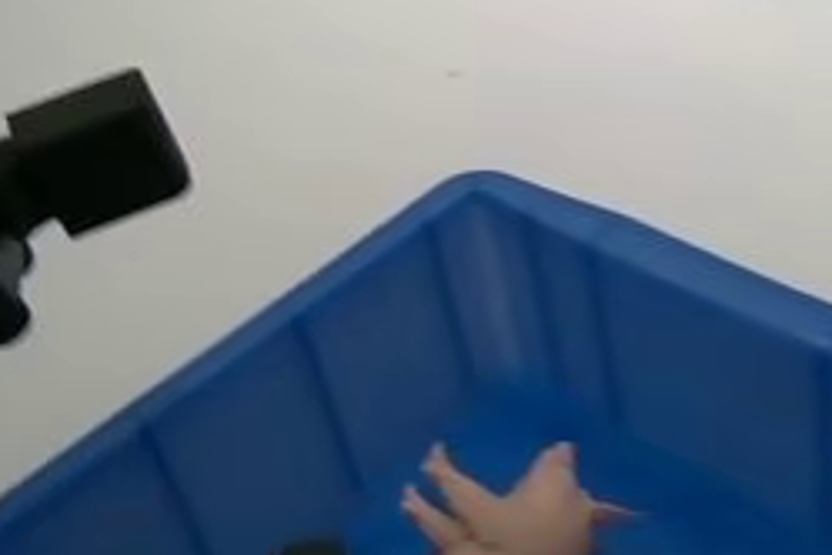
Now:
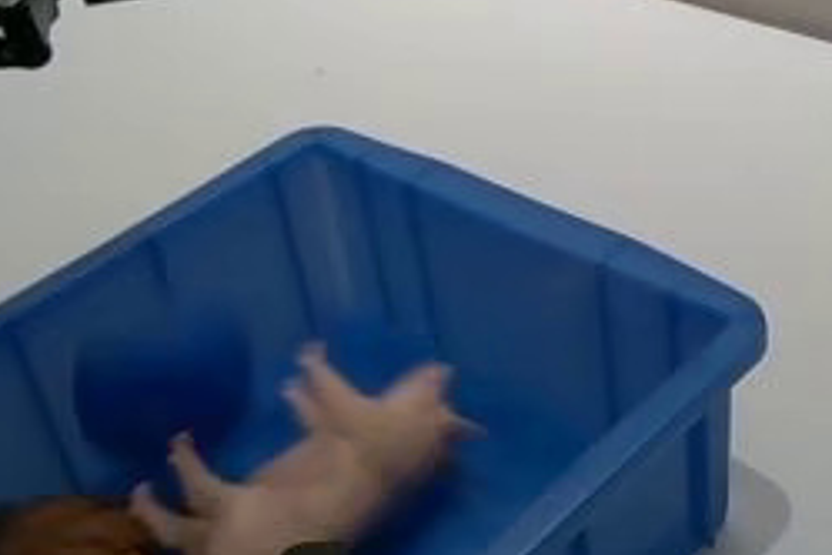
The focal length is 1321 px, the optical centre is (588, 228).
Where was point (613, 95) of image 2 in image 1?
[785, 102]
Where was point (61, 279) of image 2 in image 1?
[201, 370]
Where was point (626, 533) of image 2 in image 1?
out of view
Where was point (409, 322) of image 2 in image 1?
[583, 389]
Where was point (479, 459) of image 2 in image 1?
out of view
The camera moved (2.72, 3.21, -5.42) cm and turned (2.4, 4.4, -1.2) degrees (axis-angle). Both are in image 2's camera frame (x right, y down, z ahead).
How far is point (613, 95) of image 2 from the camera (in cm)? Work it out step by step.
Match in image 1: (785, 102)
Lens distortion: small
With the camera's turn undone = (785, 102) rotated by (-2.4, -4.4, 1.2) degrees = (684, 162)
Parallax in x = 684 − 613 = 71 px
Pixels from centre = 684 − 588 = 96 px
Depth = (focal length × move right − pixels from centre × move ahead) / parallax = (1321 × 2.72 − 96 × (-5.42)) / 71 = (3593.12 − (-520.32)) / 71 = 4113.44 / 71 = 57.9 cm
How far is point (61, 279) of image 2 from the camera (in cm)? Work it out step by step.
Match in image 1: (201, 370)
Lens distortion: small
With the camera's turn undone = (201, 370) rotated by (-2.4, -4.4, 1.2) degrees = (82, 421)
Parallax in y = 421 − 279 = 142 px
Pixels from centre = 421 − 228 = 193 px
Depth = (focal length × move down − pixels from centre × move ahead) / parallax = (1321 × 3.21 − 193 × (-5.42)) / 142 = (4240.41 − (-1046.06)) / 142 = 5286.47 / 142 = 37.2 cm
